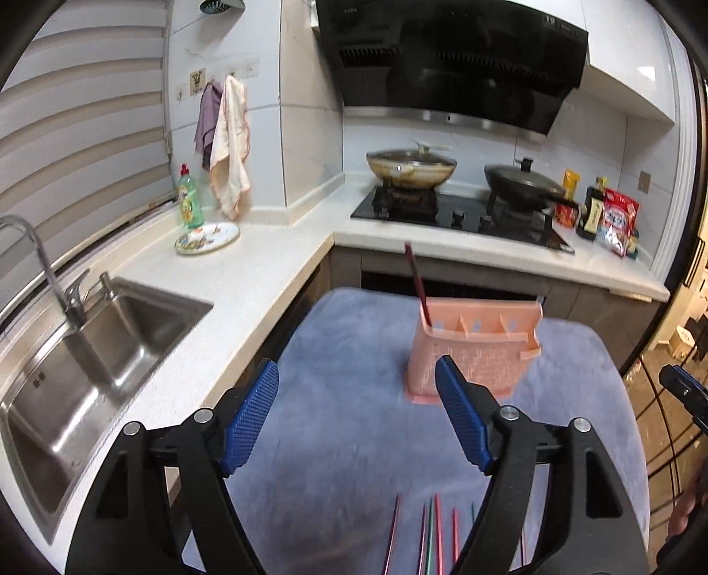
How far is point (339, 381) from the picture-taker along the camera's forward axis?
1.326 feet

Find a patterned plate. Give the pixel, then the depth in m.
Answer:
(207, 238), 0.697 m

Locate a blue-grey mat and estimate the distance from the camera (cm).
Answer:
(345, 398), 37.7 cm

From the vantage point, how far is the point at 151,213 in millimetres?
713

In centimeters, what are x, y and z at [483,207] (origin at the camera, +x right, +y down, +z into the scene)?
(51.1, -31.5, 96.3)

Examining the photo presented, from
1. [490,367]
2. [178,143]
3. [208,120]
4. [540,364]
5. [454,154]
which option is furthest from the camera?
[454,154]

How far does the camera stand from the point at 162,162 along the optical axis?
0.694 metres

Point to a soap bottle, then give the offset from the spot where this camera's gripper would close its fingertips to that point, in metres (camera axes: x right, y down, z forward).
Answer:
(189, 201), offset (-0.546, -0.316, 0.618)

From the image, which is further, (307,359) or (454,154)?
(454,154)

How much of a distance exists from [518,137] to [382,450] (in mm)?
1268

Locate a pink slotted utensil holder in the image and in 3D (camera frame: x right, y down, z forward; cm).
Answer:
(476,350), at (14.6, 7.6, 29.9)

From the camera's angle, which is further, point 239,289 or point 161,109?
point 161,109

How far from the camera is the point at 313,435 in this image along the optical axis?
325 millimetres

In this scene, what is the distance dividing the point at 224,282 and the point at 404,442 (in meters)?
0.453

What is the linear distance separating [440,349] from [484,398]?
0.238 metres

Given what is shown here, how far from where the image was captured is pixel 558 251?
691mm

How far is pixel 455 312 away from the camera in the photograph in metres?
0.344

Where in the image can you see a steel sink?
(89, 354)

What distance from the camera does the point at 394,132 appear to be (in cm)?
105.9

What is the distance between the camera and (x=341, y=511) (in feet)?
0.775

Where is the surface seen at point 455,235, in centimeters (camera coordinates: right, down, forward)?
(29.1, -15.0, 73.8)

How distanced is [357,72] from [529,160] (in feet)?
2.330
